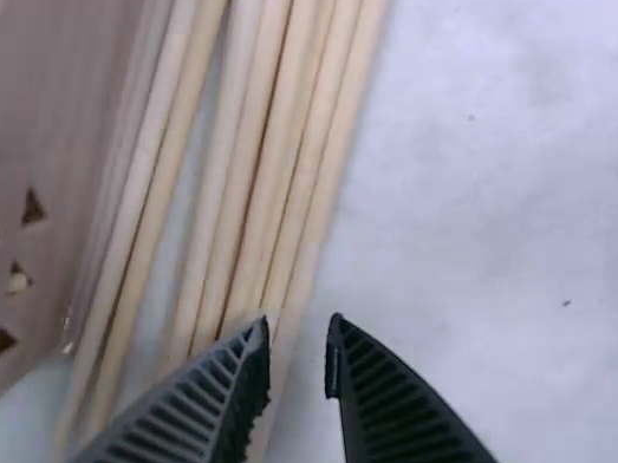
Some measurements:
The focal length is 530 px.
[request] Can you tell me whether the basket wall at <6, 173> or the spot at <396, 139> is closer to the camera?
[reply] the basket wall at <6, 173>
[request] In this picture, how far from the camera is the spot at <127, 378>?
[reply] around 15.7 cm
[request] The spot at <366, 25> is how far from the camera?
[reply] around 12.6 cm
